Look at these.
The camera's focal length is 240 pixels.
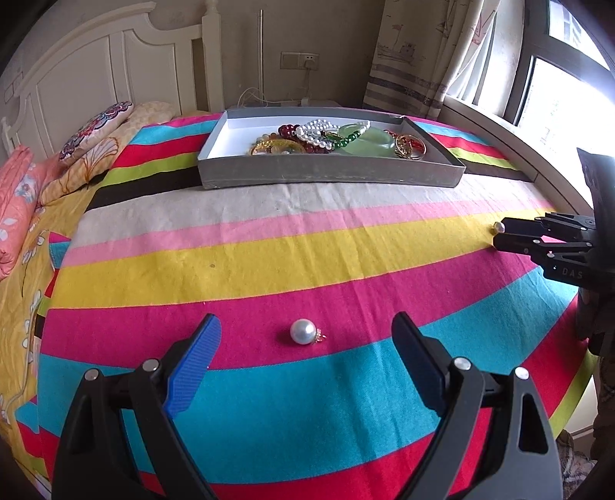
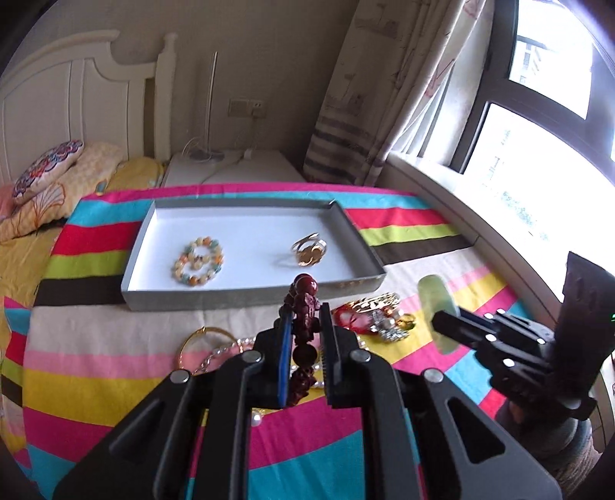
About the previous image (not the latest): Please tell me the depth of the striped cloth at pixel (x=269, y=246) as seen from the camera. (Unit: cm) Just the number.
16.6
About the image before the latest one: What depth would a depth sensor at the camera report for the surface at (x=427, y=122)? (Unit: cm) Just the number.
43.8
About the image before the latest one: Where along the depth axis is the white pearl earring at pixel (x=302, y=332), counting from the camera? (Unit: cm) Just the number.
11.7
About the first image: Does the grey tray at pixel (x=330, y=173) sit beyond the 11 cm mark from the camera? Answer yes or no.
yes
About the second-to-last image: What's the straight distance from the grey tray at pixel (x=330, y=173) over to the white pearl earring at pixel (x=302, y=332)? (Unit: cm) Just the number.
15.1
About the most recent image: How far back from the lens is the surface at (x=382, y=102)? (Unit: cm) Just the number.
67.7
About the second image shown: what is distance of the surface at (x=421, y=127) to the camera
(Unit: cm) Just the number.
68.4
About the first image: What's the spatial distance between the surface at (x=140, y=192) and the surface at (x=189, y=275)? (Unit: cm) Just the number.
14.4
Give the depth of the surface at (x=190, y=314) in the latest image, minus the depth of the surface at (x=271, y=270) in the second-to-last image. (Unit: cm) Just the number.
5.5
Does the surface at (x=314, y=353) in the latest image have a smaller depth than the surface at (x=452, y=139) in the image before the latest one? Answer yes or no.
yes
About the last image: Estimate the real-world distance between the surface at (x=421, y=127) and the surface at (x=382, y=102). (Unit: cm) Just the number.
16.4
